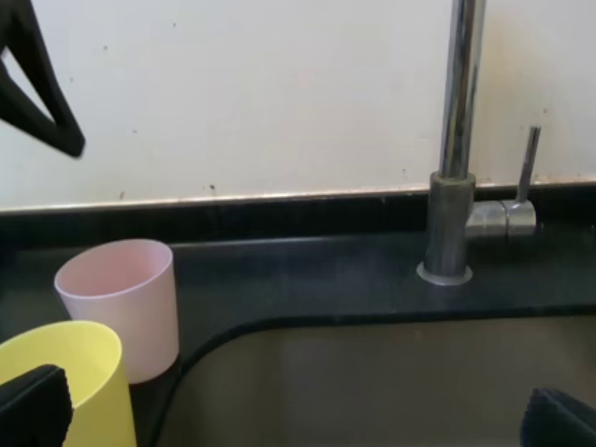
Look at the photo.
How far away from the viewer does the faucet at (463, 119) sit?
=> 14.6 in.
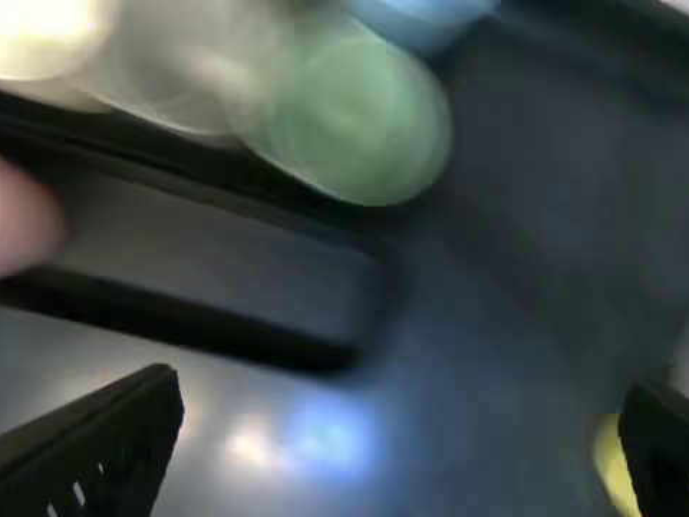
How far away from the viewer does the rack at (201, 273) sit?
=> 11.2 in.
